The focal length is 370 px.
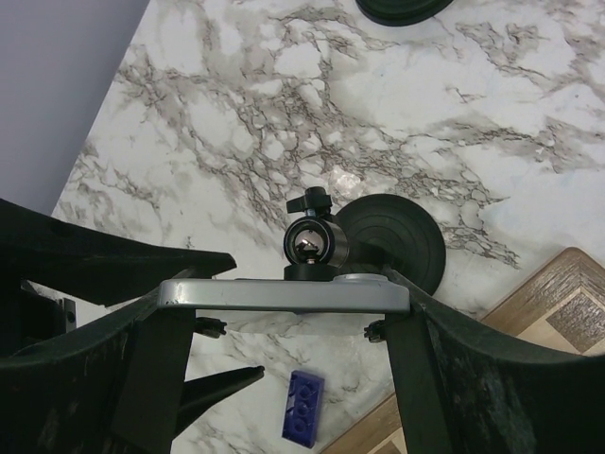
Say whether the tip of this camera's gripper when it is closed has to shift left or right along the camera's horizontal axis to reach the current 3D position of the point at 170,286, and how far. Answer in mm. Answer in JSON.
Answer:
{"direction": "left", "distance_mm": 34}

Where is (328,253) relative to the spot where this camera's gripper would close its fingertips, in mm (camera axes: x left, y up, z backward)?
(-17, 8, -29)

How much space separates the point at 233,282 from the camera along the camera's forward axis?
10.8 centimetres

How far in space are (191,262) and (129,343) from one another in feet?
0.294

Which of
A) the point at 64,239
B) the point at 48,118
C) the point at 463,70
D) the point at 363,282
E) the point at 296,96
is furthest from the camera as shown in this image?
the point at 48,118

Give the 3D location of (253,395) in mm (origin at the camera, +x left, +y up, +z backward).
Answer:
(53, -173, -384)

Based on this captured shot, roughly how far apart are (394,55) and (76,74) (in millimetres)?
442

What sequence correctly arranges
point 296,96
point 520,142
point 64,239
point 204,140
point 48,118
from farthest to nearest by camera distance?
1. point 48,118
2. point 204,140
3. point 296,96
4. point 520,142
5. point 64,239

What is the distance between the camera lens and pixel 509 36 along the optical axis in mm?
314

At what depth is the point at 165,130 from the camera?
1.535ft

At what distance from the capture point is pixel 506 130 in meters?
0.308

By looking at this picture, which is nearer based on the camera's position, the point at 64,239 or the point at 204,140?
the point at 64,239

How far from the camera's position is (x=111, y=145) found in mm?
508

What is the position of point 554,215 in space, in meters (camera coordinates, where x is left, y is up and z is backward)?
(-0.196, 0.011, -0.289)

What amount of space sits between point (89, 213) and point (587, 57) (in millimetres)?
582

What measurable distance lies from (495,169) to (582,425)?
30.4 centimetres

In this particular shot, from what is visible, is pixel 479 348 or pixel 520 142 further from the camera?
pixel 520 142

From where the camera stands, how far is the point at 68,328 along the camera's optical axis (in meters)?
0.182

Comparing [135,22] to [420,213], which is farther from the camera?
[135,22]

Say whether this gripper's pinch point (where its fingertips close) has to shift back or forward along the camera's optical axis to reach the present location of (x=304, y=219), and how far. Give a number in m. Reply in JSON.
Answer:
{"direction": "forward", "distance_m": 0.037}

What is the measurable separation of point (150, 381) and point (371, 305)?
65 mm

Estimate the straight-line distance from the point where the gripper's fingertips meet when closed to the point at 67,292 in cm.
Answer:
10.8

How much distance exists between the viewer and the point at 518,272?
0.971ft

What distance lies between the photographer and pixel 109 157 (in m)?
0.508

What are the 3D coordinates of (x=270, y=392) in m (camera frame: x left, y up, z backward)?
(0.035, -0.166, -0.377)

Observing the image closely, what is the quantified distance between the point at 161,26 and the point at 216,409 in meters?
0.481

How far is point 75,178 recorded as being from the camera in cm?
53.5
